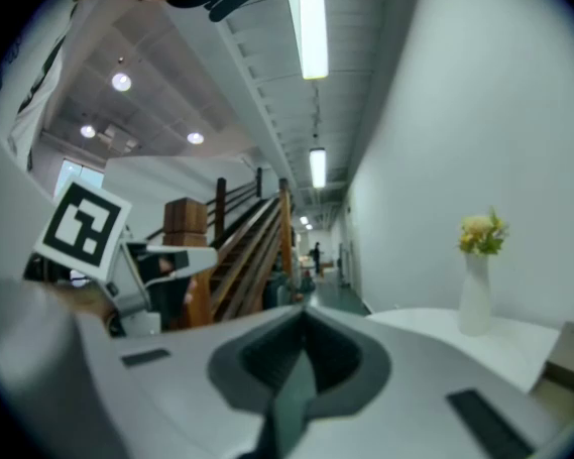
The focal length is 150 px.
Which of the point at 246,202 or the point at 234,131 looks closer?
the point at 234,131

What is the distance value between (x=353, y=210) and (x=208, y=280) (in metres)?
2.67

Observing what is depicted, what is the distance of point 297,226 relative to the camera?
4.52 meters

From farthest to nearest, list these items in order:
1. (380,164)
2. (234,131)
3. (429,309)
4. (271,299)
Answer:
(234,131), (271,299), (380,164), (429,309)

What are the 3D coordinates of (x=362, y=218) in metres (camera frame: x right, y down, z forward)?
(1.152, -0.173, 2.141)

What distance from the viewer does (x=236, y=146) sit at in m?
2.99

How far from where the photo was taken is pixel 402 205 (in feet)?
3.19

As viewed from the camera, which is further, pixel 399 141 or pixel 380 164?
pixel 380 164

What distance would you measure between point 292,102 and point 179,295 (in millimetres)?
1910

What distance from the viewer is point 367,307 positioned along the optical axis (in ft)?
6.75

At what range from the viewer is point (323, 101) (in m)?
1.34

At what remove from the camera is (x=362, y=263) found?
7.569 feet

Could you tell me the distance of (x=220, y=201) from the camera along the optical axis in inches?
119.21

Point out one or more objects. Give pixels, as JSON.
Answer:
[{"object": "white vase", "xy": [474, 294]}]

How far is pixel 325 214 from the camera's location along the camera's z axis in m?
4.24

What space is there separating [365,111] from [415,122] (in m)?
1.01

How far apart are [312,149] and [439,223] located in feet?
5.40

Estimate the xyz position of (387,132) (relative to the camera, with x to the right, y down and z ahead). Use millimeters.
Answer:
(825, -825, 982)
